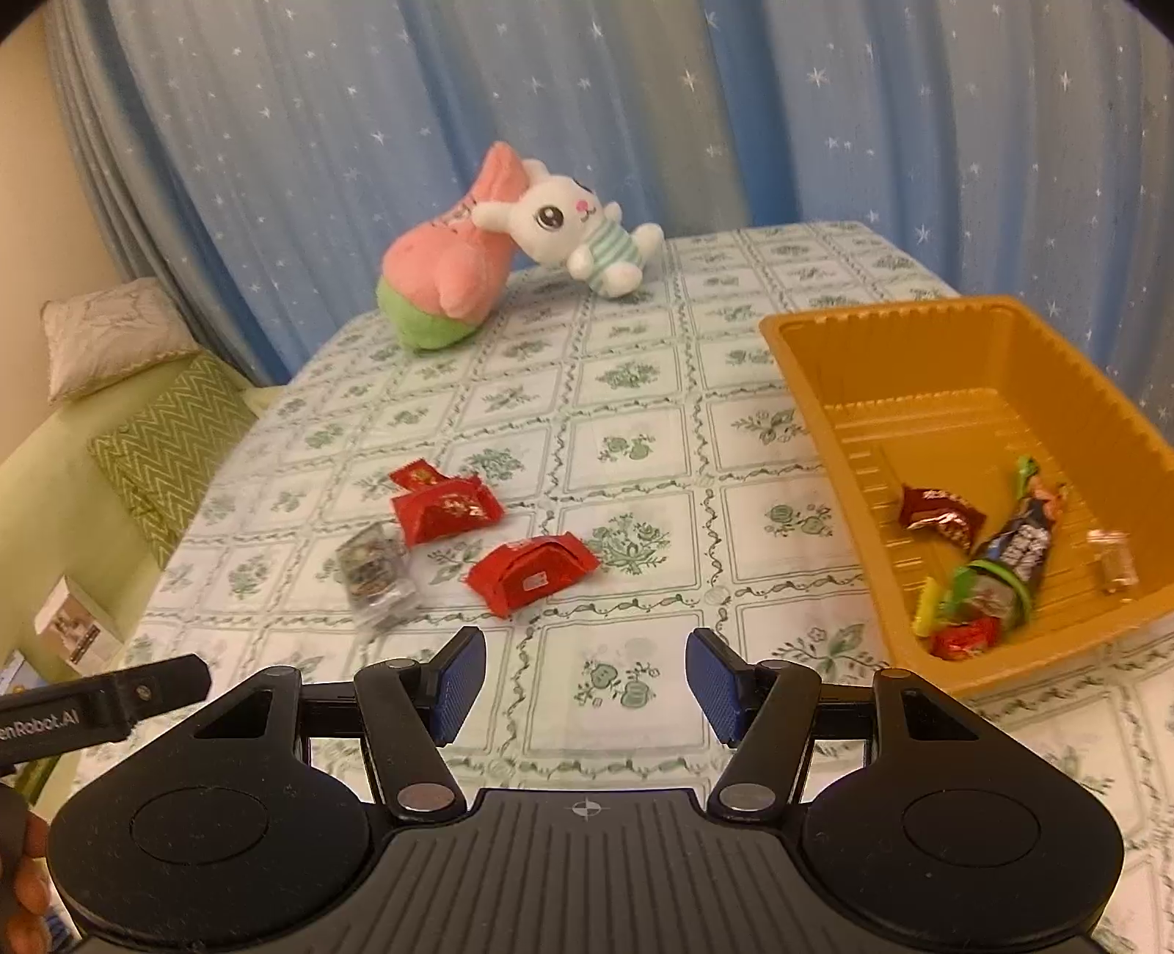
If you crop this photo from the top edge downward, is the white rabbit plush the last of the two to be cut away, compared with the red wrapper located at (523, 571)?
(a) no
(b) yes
(a)
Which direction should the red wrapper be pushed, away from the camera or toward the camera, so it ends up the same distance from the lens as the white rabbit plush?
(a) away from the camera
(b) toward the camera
(a)
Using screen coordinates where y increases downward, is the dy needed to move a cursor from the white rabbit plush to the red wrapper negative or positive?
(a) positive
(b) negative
(a)
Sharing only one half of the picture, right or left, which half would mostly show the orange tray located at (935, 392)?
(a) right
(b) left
(a)
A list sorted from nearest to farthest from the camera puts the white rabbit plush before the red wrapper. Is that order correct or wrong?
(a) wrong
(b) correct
(a)
